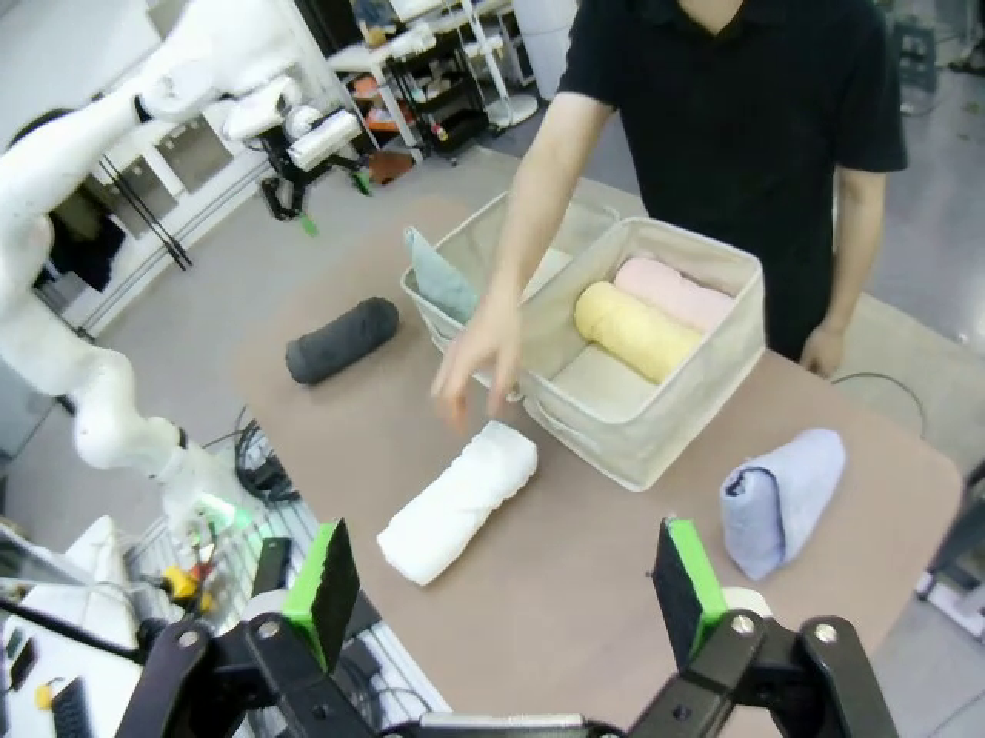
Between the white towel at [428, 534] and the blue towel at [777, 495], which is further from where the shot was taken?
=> The white towel.
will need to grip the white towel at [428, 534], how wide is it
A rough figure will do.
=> 7 cm.
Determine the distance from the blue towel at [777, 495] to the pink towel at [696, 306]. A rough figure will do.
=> 31 cm.
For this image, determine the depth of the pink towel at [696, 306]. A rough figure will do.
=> 67 cm.
